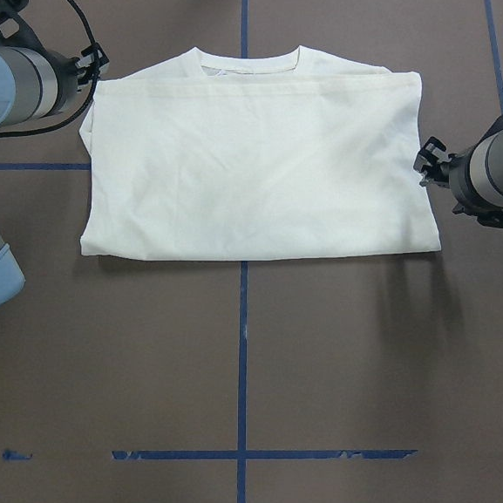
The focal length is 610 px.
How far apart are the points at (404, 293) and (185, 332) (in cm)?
30.1
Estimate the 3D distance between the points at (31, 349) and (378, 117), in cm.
58.3
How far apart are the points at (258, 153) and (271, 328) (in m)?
0.258
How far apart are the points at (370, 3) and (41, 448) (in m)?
0.838
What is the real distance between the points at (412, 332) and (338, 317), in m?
0.101
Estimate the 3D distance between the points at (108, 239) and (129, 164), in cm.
12.3
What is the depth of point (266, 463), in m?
0.757
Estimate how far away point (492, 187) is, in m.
0.585
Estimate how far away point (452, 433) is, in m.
0.770
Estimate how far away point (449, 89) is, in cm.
95.1
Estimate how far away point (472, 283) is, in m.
0.845
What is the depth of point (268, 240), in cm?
84.1
